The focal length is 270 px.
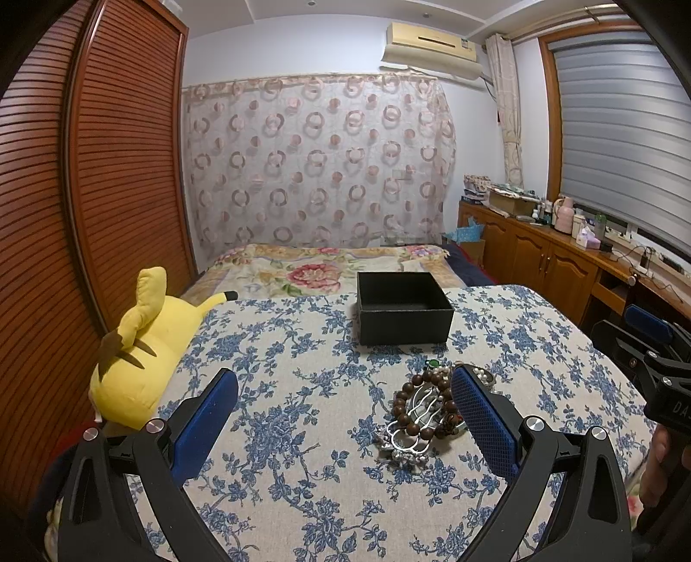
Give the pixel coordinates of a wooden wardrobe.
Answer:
(87,195)

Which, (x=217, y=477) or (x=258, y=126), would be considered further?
(x=258, y=126)

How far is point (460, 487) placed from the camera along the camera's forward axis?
0.572 ft

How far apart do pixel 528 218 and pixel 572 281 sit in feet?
2.039

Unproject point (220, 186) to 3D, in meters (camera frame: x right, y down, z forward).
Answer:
(-1.036, -0.895, 1.904)

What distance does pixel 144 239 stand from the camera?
802 mm

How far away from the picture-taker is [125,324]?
0.414 meters

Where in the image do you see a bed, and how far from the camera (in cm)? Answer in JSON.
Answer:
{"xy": [320, 270], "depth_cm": 131.8}

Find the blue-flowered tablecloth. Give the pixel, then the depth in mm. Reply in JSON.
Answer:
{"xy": [302, 389], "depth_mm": 294}

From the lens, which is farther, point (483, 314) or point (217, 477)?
point (483, 314)

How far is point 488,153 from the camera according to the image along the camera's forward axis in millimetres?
1998

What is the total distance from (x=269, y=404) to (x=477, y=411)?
0.243m

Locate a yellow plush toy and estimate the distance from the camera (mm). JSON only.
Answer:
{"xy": [143, 355], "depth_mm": 449}

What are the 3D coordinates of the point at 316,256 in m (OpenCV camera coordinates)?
(-0.160, -0.213, 1.478)

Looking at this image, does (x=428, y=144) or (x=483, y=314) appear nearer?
(x=483, y=314)

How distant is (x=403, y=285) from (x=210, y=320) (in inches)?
13.46

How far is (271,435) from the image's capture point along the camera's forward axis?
0.770 ft

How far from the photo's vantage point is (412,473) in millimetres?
196

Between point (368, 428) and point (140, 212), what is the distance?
3.483ft

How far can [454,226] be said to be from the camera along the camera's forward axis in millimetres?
2327

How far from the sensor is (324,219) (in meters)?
2.162
